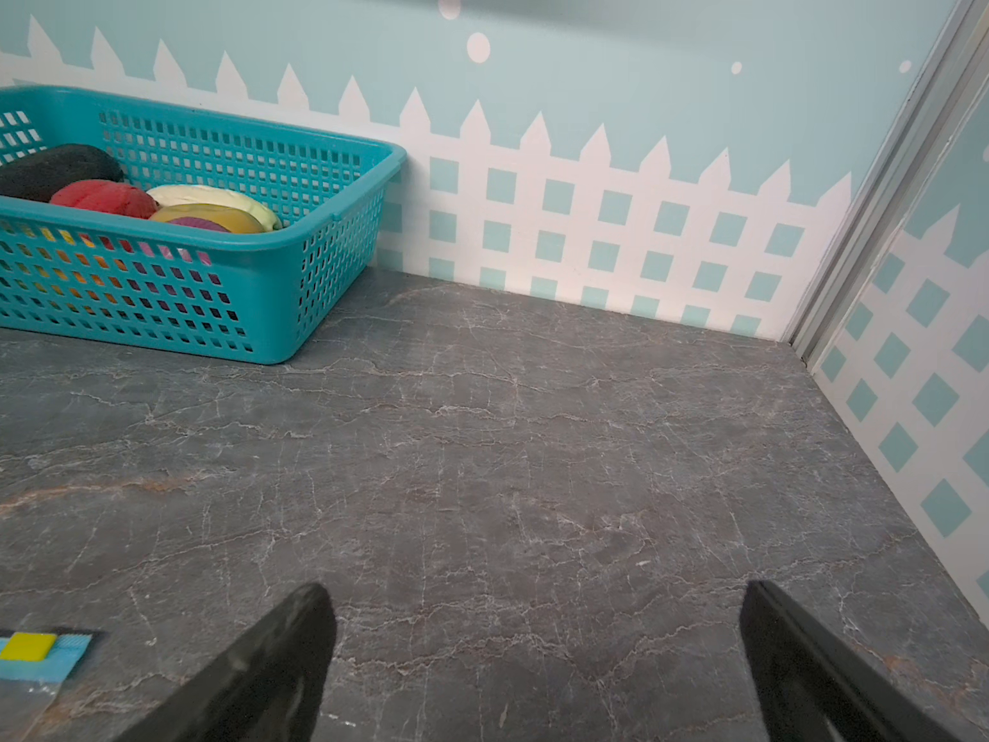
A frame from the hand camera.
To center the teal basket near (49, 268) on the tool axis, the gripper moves 29.1 centimetres left and 2.0 centimetres up.
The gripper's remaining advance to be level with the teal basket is 19.9 centimetres.
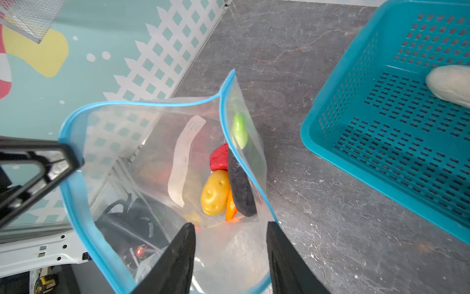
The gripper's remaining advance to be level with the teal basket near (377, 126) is 21.6 centimetres.
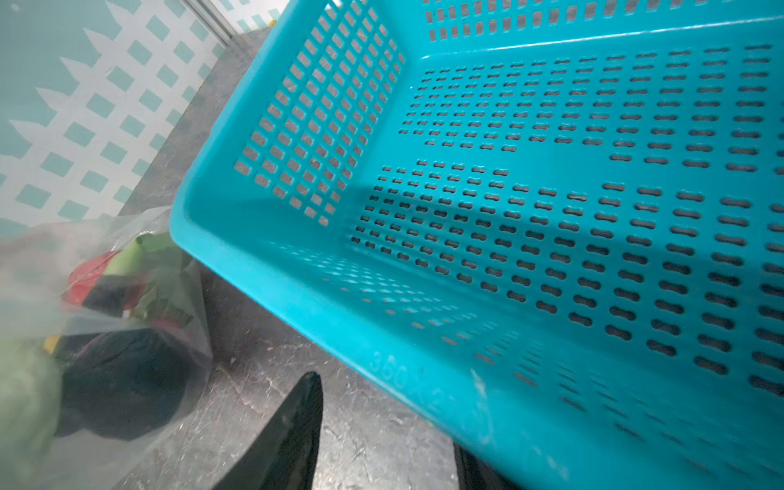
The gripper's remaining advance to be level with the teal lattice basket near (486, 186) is 11.6 centimetres.
